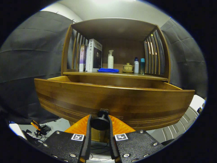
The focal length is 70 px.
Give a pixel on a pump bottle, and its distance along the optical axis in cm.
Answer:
[110,60], 55.0 cm

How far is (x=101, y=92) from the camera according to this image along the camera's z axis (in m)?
0.142

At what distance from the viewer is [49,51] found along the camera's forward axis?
0.641 meters

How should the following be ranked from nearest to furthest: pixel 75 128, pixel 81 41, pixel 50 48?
pixel 75 128 → pixel 81 41 → pixel 50 48

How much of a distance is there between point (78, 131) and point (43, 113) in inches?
39.70

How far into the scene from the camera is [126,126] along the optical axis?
90 mm

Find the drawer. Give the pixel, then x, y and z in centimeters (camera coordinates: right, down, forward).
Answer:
(69, 78), at (-20.0, -1.7, 35.1)

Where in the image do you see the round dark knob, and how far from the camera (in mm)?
[100, 122], 111 mm

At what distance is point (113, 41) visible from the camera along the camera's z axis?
0.615 m

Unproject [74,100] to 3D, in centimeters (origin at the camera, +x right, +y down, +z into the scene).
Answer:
(-7.9, 5.0, 15.6)

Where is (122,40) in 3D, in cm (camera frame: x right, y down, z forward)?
(14.5, -45.1, 60.4)

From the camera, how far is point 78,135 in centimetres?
5.9

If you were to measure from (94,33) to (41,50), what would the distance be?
26.53 inches

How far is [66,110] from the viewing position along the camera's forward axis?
0.169m

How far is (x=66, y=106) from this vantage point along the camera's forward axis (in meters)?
0.165

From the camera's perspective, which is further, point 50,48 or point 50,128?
point 50,48

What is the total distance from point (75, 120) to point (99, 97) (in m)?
0.122

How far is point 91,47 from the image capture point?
1.443ft

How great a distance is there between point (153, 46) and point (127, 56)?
28.2 cm

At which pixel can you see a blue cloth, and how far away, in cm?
(108, 70), 50.8 cm

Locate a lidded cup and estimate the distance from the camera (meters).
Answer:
(127, 67), 0.519 meters

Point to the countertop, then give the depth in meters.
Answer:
[155, 78], 0.290 meters

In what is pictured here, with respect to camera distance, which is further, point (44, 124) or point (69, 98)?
point (44, 124)
